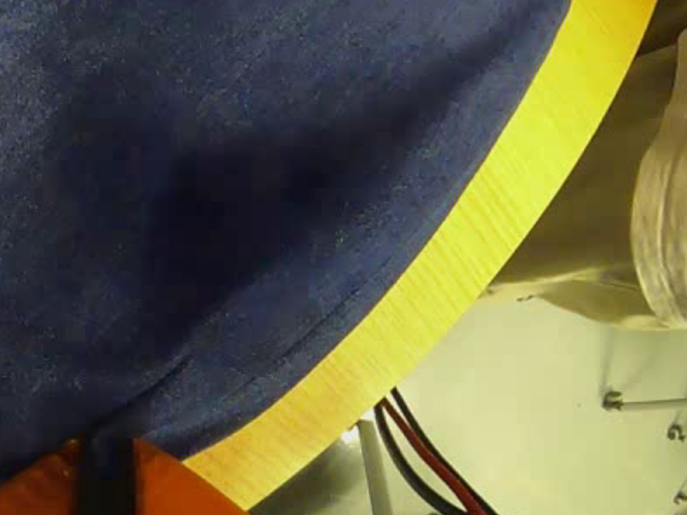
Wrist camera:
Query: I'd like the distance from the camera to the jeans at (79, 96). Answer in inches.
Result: Estimated at 4.4 in.
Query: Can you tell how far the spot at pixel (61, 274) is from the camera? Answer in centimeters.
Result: 11.5 cm or so.
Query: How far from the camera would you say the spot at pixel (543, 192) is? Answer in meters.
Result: Depth: 0.179 m.
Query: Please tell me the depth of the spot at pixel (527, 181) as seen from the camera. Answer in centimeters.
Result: Close to 17.4 cm.
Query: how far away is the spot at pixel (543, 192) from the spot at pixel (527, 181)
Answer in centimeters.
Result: ~0.9 cm
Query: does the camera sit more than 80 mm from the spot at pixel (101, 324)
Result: yes
